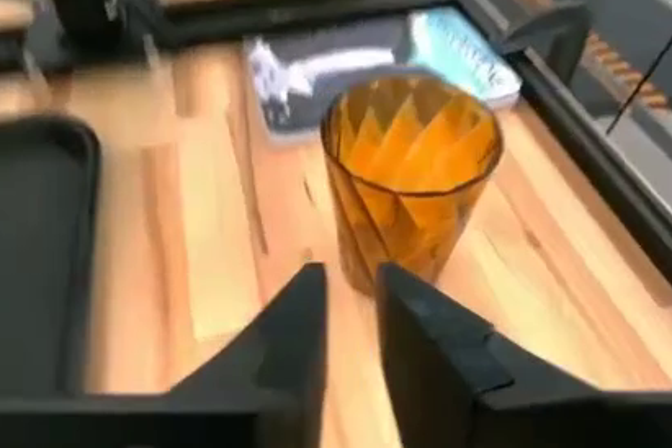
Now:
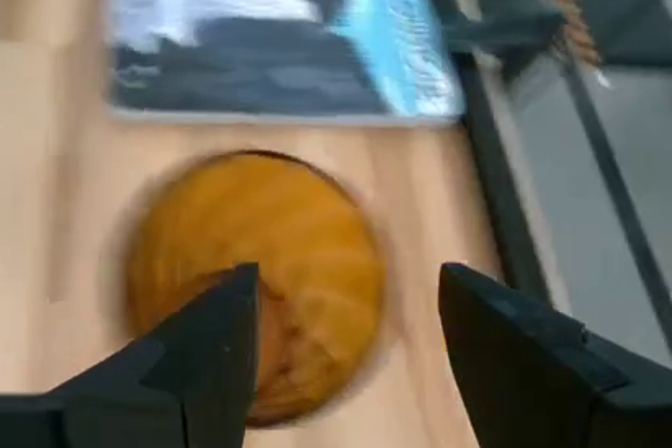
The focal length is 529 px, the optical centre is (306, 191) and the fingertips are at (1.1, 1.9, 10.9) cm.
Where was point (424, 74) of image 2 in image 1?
[484, 71]
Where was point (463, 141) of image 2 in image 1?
[542, 122]
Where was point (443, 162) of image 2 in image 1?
[534, 140]
